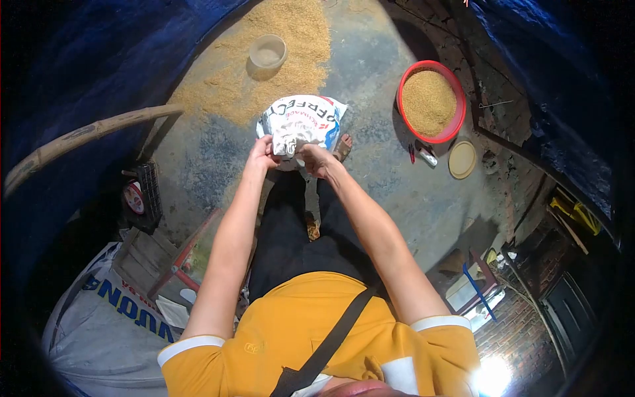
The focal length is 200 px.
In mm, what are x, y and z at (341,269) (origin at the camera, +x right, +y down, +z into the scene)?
(55, 148, 401)

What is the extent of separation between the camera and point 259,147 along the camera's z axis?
45.9 cm

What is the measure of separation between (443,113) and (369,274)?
3.314 feet

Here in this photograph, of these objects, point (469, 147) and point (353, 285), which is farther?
point (469, 147)

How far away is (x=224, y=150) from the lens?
1073mm

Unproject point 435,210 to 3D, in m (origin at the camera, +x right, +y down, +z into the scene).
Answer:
(0.878, 0.094, 1.297)

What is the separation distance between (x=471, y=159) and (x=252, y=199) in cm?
146.3

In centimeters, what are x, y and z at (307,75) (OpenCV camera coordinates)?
(-4.2, -61.3, 89.0)

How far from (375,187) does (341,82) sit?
2.135 ft

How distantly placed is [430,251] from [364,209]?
4.777 ft

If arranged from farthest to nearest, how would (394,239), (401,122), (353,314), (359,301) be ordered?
(401,122)
(394,239)
(359,301)
(353,314)

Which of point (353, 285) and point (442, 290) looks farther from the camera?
point (442, 290)

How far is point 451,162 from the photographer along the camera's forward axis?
3.706ft

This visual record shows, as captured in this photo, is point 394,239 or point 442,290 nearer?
point 394,239

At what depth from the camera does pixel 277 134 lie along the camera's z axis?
1.516ft

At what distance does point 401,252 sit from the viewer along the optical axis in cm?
30.4

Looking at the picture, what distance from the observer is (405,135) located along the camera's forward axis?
107.0 centimetres

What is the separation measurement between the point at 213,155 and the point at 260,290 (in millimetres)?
952

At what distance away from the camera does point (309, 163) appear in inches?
19.97

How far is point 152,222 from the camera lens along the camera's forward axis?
45.96 inches

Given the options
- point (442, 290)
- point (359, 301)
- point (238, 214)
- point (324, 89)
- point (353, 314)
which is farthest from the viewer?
point (442, 290)

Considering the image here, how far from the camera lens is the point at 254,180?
1.384 ft

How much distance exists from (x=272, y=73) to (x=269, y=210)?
2.262 ft
